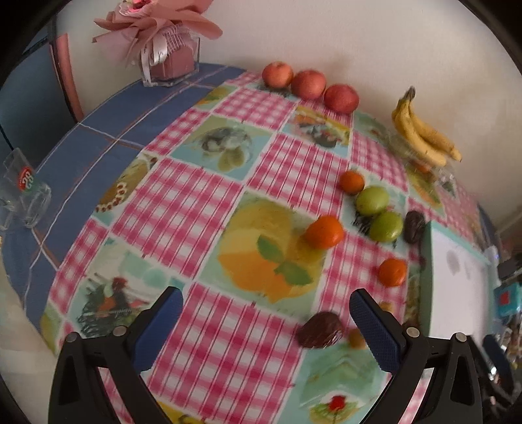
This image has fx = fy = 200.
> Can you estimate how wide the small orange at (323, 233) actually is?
Measured across, the small orange at (323, 233) comes to 0.038 metres.
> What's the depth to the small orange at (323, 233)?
Along the camera's viewing axis, the small orange at (323, 233) is 0.190 metres out.
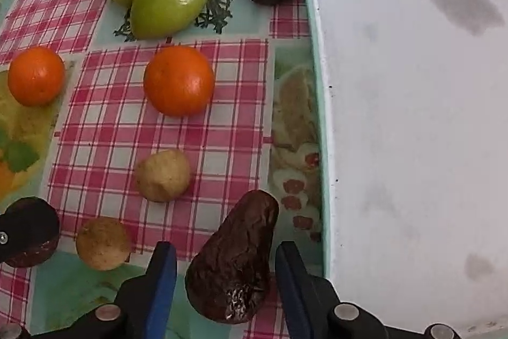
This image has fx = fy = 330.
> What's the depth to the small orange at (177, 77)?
Along the camera's viewing axis, the small orange at (177, 77) is 0.147 metres out.
